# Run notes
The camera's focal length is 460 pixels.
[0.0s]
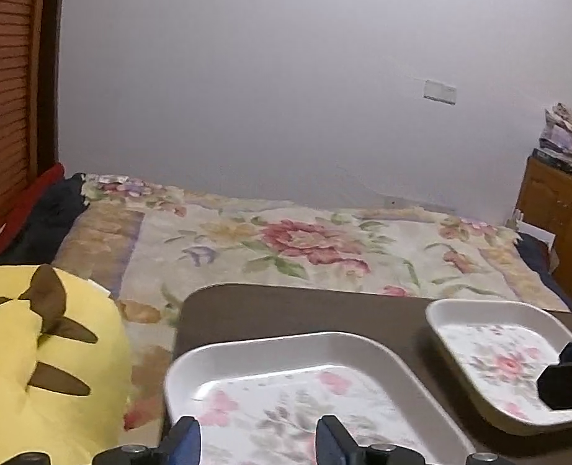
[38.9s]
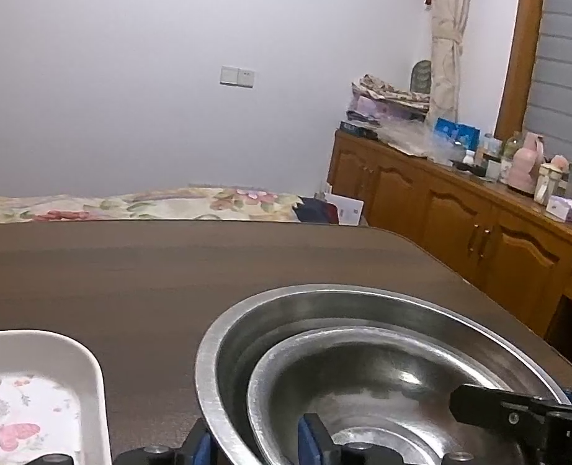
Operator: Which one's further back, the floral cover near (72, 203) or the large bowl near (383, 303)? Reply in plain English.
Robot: Comparing the floral cover near (72, 203) with the large bowl near (383, 303), the object at greater depth is the floral cover.
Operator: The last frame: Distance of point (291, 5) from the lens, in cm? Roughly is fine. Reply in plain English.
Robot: The distance from the camera to point (291, 5) is 220 cm.
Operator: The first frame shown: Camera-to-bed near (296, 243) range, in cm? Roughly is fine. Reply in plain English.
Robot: The bed near (296, 243) appears at a camera distance of 119 cm.
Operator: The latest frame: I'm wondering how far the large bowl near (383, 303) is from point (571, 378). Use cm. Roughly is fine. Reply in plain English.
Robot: Point (571, 378) and the large bowl near (383, 303) are 23 cm apart.
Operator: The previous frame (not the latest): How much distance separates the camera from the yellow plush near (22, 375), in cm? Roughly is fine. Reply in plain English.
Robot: Along the camera's viewing axis, the yellow plush near (22, 375) is 33 cm out.
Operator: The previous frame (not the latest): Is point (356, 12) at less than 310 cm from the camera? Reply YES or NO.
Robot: YES.
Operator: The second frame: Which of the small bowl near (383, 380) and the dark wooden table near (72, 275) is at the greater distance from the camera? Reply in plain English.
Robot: Of the pair the small bowl near (383, 380) and the dark wooden table near (72, 275), the one farther out is the dark wooden table.
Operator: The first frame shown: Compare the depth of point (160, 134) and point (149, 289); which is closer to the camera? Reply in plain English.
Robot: Comparing point (160, 134) and point (149, 289), the smaller distance from the camera belongs to point (149, 289).
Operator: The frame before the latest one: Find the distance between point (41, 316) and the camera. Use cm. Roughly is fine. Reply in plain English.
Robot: The range from the camera to point (41, 316) is 38 cm.
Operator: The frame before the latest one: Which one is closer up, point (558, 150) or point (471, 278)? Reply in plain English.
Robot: Between point (558, 150) and point (471, 278), the one closer to the camera is point (471, 278).
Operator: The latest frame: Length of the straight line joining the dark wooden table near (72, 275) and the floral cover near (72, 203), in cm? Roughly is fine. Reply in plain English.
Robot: The distance of the dark wooden table near (72, 275) from the floral cover near (72, 203) is about 114 cm.
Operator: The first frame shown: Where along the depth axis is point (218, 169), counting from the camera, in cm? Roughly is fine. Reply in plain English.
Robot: The z-distance from the camera to point (218, 169) is 217 cm.
